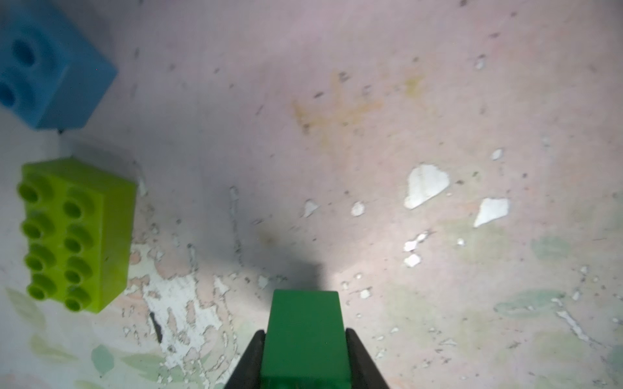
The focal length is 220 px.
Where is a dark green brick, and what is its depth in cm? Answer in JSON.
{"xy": [305, 313], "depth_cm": 9.1}
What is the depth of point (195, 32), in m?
0.082
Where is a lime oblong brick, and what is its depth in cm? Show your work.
Pixel: (77, 236)
Endpoints: (65, 306), (79, 160)
Size in pixels = sqrt((79 - 65)**2 + (306 - 160)**2) = 147 px
Real size ~ 6.4 cm
Depth = focal length * real size / size in pixels = 220 * 6.4 / 147 = 9.6 cm
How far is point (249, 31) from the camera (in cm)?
8.1
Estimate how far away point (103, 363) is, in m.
0.150
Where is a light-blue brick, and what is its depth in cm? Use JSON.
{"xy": [50, 67], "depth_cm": 7.2}
